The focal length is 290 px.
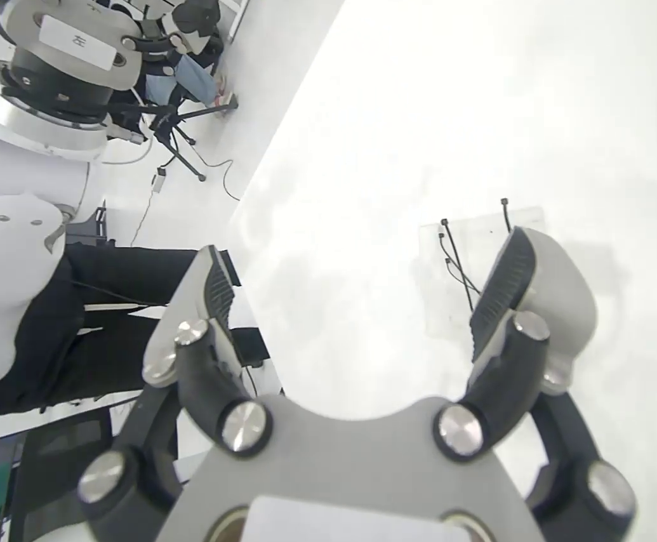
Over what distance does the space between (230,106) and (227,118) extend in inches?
4.77

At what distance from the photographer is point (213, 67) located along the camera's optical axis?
224.4 cm

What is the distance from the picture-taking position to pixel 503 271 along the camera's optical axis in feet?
0.295

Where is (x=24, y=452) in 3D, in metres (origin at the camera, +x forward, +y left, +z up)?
(1.420, 1.241, -0.722)

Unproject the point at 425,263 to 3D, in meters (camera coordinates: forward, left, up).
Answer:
(0.270, -0.095, 0.009)

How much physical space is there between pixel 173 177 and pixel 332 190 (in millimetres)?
2995

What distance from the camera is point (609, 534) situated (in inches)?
2.24

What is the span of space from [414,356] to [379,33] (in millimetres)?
376

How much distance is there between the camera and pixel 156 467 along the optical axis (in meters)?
0.077

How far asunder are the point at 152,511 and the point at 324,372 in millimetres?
307

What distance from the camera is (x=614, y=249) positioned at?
0.565ft

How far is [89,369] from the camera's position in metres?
0.721

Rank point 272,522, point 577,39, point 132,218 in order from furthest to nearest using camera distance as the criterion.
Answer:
point 132,218, point 577,39, point 272,522

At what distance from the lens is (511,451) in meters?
0.223

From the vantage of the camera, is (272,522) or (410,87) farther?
(410,87)

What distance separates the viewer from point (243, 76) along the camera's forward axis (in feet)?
6.336

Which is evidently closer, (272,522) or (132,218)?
(272,522)

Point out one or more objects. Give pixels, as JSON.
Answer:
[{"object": "thin black plastic zip ties", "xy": [463, 277]}]
